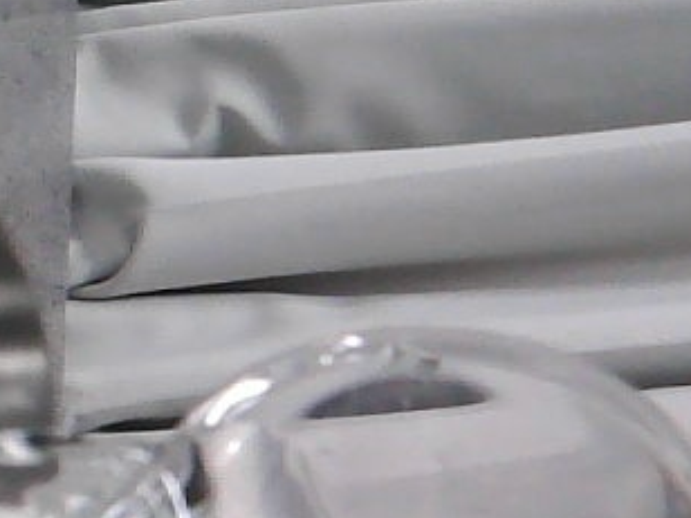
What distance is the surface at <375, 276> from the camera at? It's about 67.8 centimetres away.
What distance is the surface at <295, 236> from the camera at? It's about 66.1 centimetres away.
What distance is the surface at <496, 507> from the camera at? It's about 11.7 centimetres away.
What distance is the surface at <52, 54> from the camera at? It's about 70.7 centimetres away.
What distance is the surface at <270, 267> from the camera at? It's about 67.3 centimetres away.
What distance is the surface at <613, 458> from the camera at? It's about 11.0 centimetres away.
